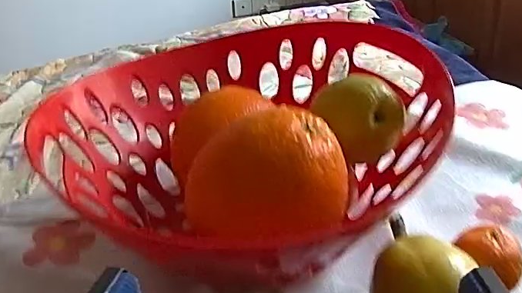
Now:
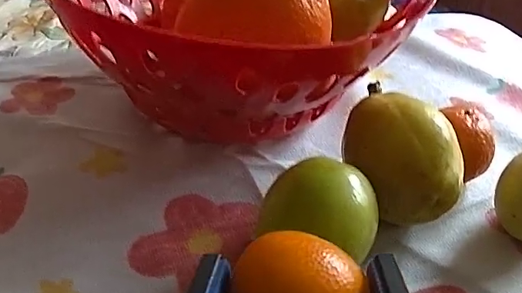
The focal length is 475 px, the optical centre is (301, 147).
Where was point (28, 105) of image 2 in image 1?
[52, 255]
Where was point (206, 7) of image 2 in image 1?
[214, 185]
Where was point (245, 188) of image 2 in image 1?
out of view
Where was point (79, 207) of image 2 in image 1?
out of view
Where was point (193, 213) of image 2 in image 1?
out of view
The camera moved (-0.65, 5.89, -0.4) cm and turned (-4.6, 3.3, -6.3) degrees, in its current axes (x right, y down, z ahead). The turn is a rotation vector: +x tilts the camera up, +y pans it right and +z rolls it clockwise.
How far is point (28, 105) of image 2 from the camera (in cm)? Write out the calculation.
Same point in image 1: (52, 255)
Lens distortion: too large to triangulate
Depth by eye ≈ 28.2 cm
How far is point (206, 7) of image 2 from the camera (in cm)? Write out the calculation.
Same point in image 1: (214, 185)
Lens distortion: too large to triangulate
Depth by eye ≈ 21.0 cm
